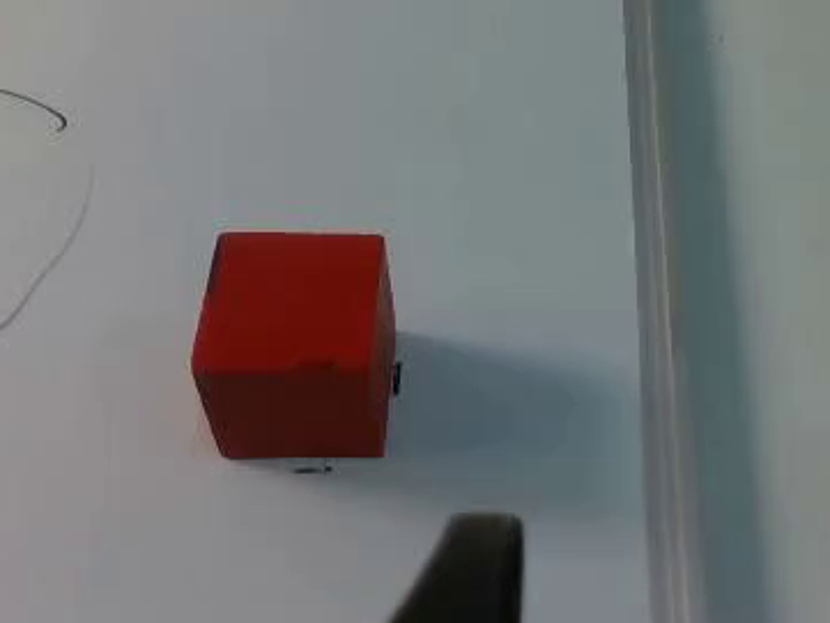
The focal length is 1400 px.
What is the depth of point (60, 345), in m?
0.454
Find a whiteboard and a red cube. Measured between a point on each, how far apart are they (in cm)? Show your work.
Whiteboard: pixel (265, 51), depth: about 54.6 cm
Red cube: pixel (295, 336), depth: about 39.1 cm
Difference across the image: about 10.9 cm
Depth difference = 54.6 - 39.1 = 15.5 cm
Distance = sqrt(difference across the image^2 + depth difference^2) = sqrt(10.9^2 + 15.5^2) = 18.9 cm
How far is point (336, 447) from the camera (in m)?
0.419
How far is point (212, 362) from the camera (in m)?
0.387
